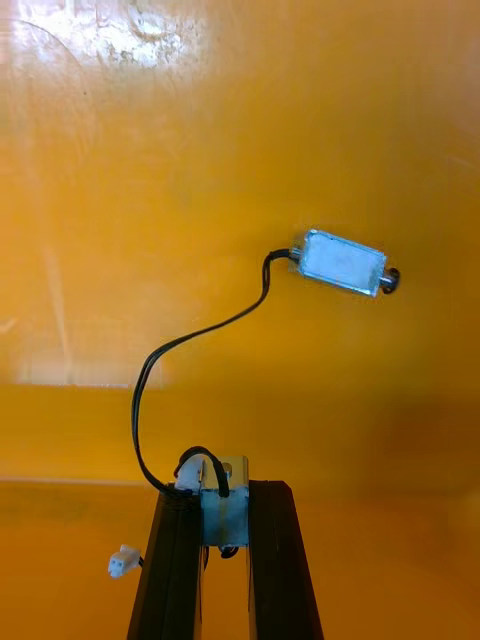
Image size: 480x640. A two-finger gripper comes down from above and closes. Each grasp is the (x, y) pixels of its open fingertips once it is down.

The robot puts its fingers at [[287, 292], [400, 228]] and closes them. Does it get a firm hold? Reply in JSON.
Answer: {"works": true}

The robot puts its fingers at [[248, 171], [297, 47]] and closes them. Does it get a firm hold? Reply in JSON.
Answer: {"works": false, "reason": "misses"}

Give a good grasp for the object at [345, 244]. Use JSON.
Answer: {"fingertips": [[324, 313], [382, 195]]}

